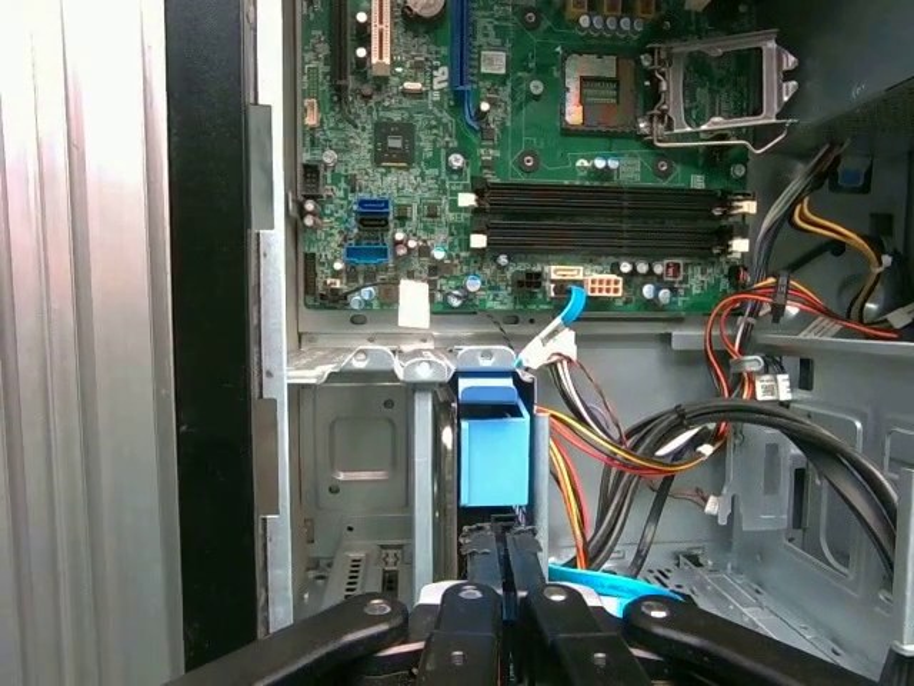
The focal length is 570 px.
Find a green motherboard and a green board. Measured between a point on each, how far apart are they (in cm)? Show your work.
Green motherboard: at (480, 163), depth ≈ 30.3 cm
Green board: at (519, 60), depth ≈ 30.3 cm
Difference across the image ≈ 6.0 cm
Depth difference = 30.3 - 30.3 = 0.0 cm
Straight-line distance = sqrt(difference across the image^2 + depth difference^2) = sqrt(6.0^2 + 0.0^2) = 6.0 cm
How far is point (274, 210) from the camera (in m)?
0.149
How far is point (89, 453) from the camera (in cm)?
31.3
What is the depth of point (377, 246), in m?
0.296
